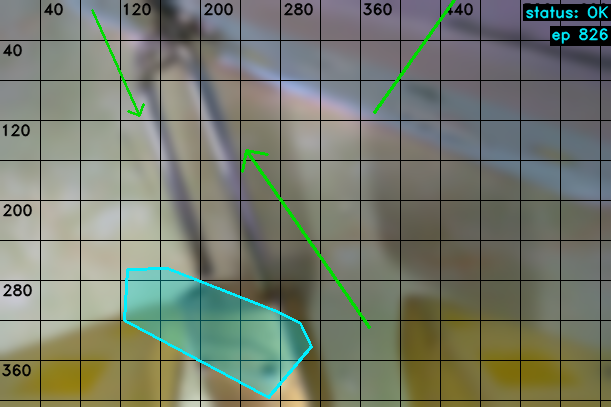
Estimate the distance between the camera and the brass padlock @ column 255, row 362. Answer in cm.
9.4 centimeters
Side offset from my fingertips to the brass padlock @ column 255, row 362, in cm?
left by 0.7 centimeters
